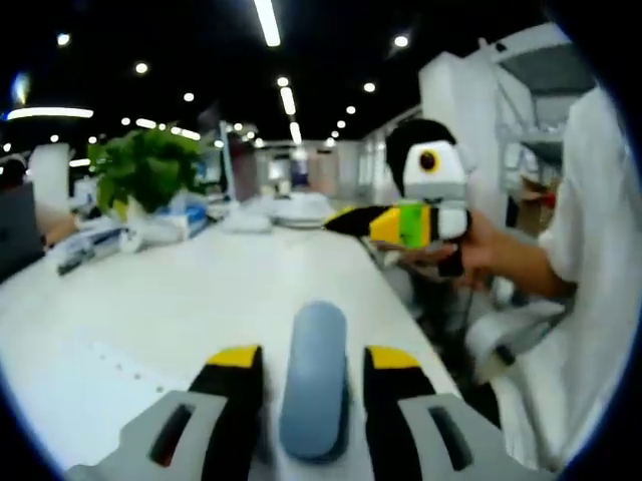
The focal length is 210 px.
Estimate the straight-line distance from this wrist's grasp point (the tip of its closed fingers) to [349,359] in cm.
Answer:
3.2

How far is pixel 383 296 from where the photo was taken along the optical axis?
20.4 centimetres

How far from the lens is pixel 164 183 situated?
1.067ft

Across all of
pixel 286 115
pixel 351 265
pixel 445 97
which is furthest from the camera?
pixel 286 115

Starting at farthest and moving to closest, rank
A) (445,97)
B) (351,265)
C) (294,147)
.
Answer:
(294,147)
(445,97)
(351,265)

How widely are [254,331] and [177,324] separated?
0.071 meters

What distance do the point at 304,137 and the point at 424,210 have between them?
655.4 cm

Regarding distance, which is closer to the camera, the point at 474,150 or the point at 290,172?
the point at 474,150

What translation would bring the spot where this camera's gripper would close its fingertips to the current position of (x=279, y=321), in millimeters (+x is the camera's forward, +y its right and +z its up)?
(40, -29, -9)

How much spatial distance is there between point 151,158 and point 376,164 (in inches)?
214.44

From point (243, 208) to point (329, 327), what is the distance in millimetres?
424

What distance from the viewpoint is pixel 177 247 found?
332 mm

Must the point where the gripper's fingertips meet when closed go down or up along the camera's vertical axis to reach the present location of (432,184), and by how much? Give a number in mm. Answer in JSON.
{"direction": "up", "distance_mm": 118}

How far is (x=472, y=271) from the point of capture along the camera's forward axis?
0.200 m

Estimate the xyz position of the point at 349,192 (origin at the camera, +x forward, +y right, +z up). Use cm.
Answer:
(601.3, 89.7, 160.6)

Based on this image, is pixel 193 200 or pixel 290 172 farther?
pixel 290 172

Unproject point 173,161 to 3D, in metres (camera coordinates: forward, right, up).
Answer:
(0.335, -0.297, 0.177)

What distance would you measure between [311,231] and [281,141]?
6.085 metres

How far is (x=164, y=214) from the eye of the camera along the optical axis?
35.7 cm

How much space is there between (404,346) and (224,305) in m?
0.158

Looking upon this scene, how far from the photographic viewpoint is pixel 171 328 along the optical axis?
0.451ft

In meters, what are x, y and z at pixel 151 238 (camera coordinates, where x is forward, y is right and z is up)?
(0.314, -0.316, 0.017)

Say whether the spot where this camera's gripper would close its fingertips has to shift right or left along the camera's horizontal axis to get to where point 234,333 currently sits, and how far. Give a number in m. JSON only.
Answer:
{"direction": "left", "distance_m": 0.062}

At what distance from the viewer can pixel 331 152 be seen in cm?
578.9

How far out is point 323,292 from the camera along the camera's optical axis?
0.692 feet

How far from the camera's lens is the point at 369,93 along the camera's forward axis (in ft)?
11.168
